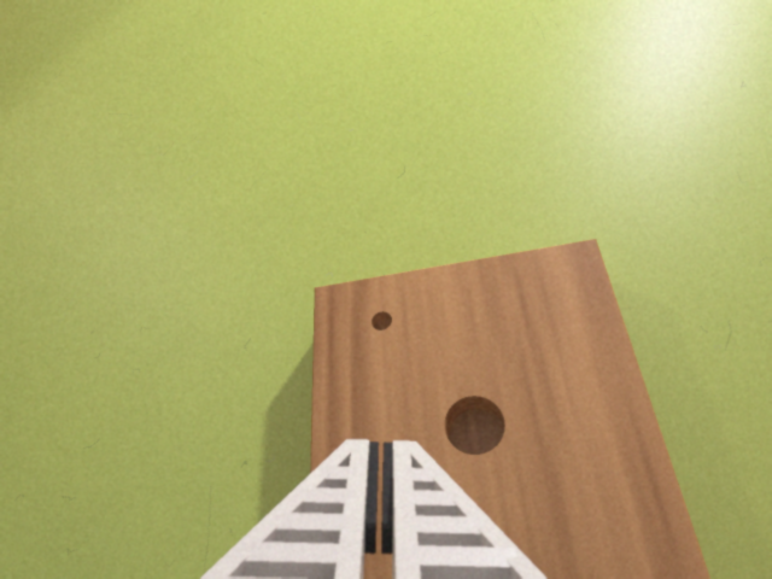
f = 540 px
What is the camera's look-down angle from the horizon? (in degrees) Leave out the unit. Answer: 55
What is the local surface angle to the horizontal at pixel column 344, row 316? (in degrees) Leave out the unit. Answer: 0
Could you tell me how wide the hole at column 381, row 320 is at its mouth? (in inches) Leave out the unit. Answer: 0.2
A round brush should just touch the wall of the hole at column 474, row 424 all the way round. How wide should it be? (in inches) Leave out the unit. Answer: 0.5
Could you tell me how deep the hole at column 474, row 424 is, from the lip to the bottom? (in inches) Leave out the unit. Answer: 0.4
